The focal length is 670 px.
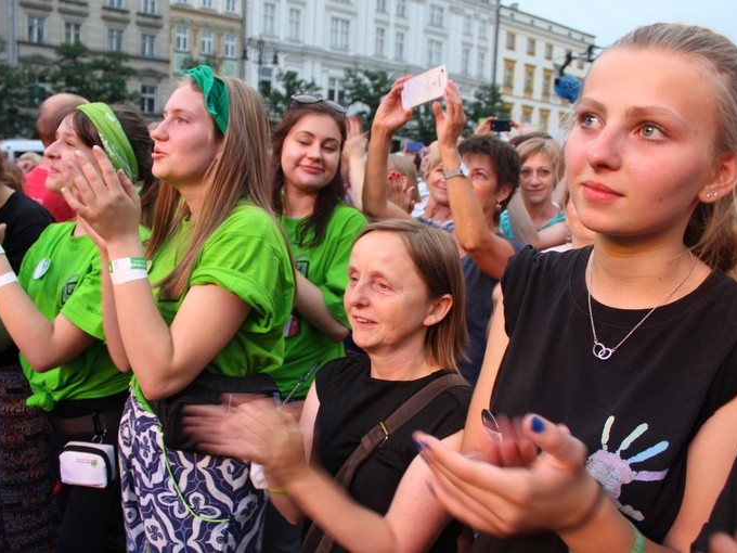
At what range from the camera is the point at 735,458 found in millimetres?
994

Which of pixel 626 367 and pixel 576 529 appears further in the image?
pixel 626 367

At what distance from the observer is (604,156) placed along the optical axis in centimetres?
110

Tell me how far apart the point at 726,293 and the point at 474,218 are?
181cm

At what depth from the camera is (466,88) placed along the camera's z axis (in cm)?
5405

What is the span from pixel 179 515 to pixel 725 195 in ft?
5.42

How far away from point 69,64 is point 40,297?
3416cm

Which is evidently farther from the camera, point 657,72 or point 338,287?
point 338,287

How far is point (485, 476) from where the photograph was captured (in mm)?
890

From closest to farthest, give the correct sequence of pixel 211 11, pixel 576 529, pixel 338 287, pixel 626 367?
pixel 576 529 → pixel 626 367 → pixel 338 287 → pixel 211 11

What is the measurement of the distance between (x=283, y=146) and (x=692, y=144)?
2303 millimetres

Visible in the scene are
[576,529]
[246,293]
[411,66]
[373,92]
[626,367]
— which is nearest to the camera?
[576,529]

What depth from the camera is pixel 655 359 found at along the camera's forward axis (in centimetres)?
112

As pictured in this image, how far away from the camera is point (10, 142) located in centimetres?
2117

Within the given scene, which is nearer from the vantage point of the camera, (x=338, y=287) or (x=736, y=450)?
(x=736, y=450)

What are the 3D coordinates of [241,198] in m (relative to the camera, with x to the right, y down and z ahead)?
(-0.41, -0.25, 2.15)

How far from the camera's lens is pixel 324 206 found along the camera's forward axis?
3067mm

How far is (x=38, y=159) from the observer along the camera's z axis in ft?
23.8

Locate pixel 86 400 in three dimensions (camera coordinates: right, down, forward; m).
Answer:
(-1.03, 0.45, 2.47)

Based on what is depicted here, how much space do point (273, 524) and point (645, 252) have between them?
2012 millimetres

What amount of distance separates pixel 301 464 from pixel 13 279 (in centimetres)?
158

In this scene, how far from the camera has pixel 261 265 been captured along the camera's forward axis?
6.43 feet

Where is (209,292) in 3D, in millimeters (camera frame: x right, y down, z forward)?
(-438, 43, 1857)
